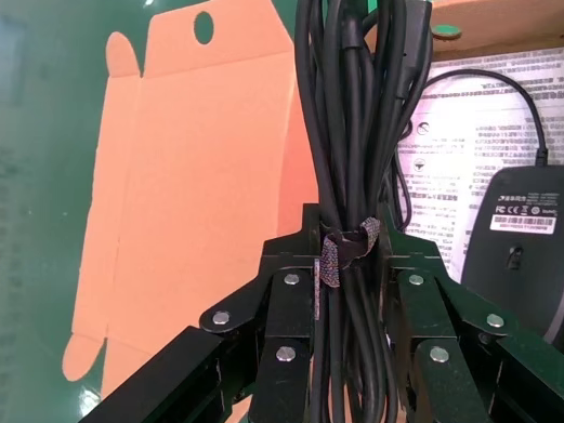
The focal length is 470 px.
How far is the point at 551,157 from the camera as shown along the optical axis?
21.9cm

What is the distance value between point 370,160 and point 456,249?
13.4 centimetres

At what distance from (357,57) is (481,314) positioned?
0.078 m

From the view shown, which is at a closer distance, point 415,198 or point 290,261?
point 290,261

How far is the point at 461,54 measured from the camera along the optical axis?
0.253 m

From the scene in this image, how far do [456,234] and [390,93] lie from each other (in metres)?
0.144

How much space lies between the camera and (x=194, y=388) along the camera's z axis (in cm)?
9.5

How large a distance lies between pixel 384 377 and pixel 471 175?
0.145 m

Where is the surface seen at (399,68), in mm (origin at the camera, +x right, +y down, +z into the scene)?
(34, -41, 134)

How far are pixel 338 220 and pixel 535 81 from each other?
154mm

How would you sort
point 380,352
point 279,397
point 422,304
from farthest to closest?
point 380,352, point 422,304, point 279,397

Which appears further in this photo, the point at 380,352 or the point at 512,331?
the point at 380,352

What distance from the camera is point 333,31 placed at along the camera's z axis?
133mm

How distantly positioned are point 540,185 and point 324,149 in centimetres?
11.6

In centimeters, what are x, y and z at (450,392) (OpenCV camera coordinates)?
(3.0, 3.3, 8.2)

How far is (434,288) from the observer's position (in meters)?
0.115

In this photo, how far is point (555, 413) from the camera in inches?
3.33

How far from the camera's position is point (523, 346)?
9.7 cm

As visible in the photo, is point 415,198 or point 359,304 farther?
point 415,198

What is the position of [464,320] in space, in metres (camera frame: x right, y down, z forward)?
(0.042, 0.025, 0.106)

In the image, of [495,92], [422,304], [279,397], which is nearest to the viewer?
[279,397]

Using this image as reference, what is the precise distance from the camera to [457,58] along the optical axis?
0.255m

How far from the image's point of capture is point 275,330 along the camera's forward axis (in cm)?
10.2
